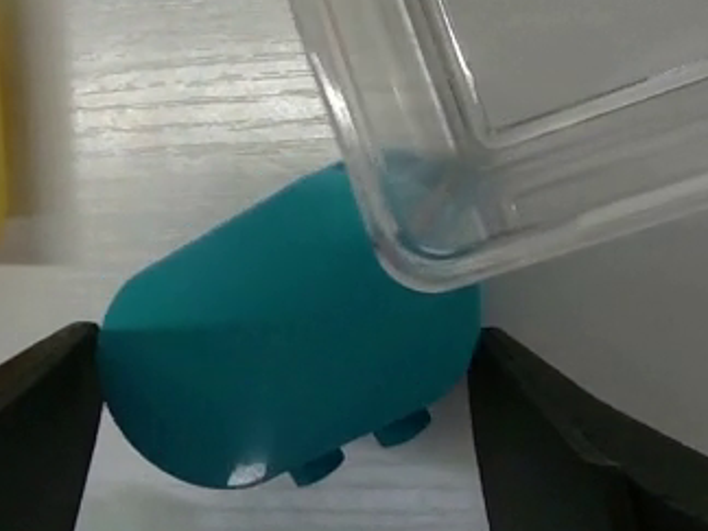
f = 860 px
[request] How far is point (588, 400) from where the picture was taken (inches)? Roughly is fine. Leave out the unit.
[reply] 4
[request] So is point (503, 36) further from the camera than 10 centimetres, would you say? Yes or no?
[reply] Yes.
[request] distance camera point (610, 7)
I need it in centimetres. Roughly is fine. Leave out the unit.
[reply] 14
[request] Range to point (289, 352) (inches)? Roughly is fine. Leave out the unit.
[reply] 5
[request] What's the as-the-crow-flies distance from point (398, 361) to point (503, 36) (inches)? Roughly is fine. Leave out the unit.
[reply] 2
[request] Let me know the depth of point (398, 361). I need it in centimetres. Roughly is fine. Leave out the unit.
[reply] 13
